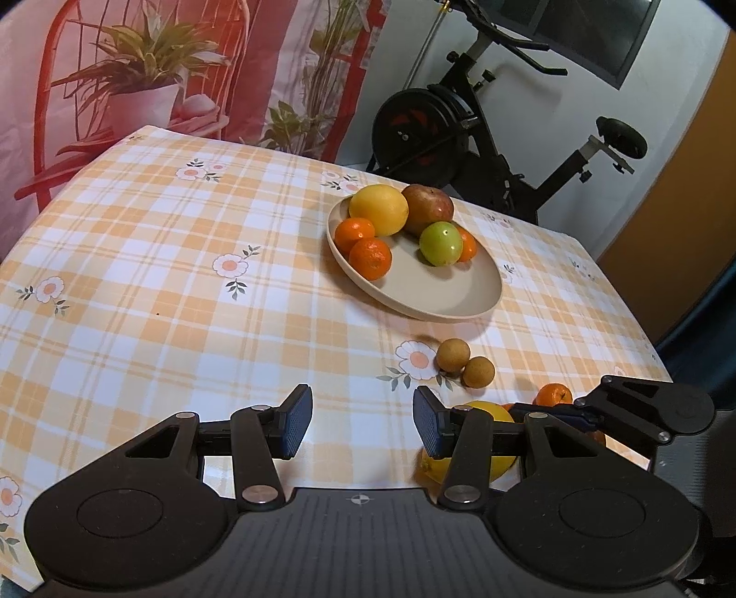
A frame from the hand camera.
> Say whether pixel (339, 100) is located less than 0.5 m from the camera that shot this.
no
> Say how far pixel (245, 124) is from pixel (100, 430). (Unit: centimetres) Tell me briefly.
Measured in 3D, the distance from pixel (245, 124) to pixel (100, 430) is 73.1 cm.
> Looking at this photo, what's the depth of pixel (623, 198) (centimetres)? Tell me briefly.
In this image, the depth of pixel (623, 198) is roughly 108.3 cm.
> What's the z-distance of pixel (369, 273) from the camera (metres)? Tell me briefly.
From where the picture was taken, pixel (369, 273) is about 0.298 m away.
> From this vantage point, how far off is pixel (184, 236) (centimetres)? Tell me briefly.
Pixel (184, 236) sits 28.8 cm from the camera.
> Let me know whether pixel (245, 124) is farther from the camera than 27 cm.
yes
